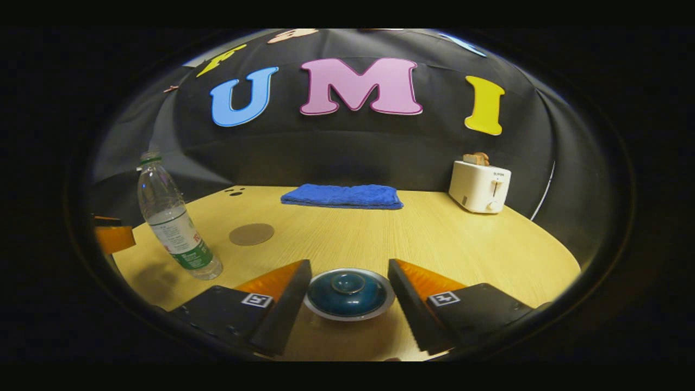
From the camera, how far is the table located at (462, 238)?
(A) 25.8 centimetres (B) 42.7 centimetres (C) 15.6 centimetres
(A) 25.8 centimetres
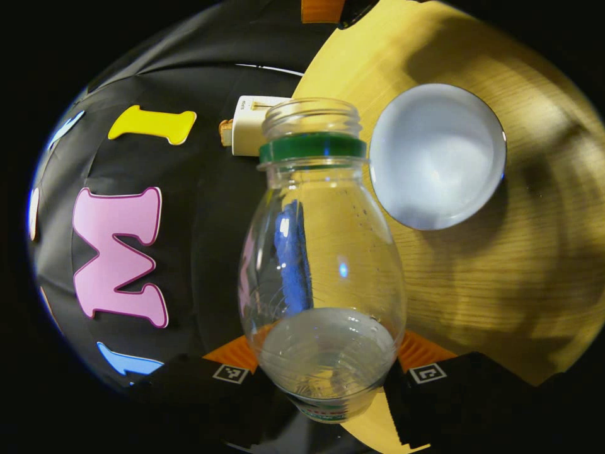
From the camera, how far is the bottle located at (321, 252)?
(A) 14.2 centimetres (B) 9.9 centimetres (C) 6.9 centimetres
(C) 6.9 centimetres
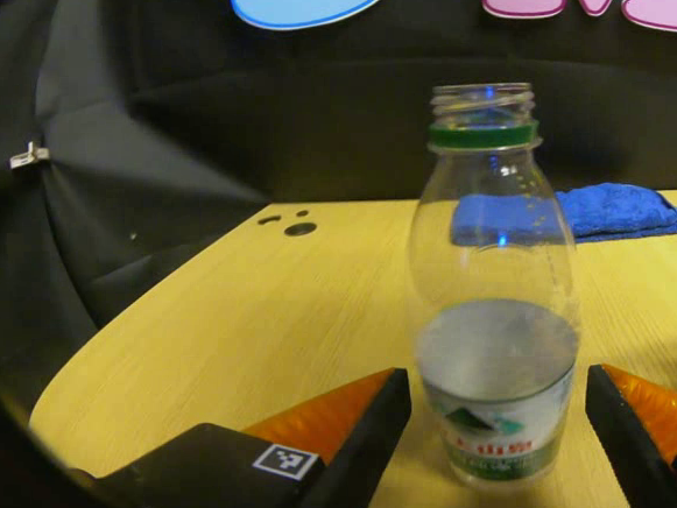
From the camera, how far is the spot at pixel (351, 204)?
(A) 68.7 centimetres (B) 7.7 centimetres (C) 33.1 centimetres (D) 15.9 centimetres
(A) 68.7 centimetres
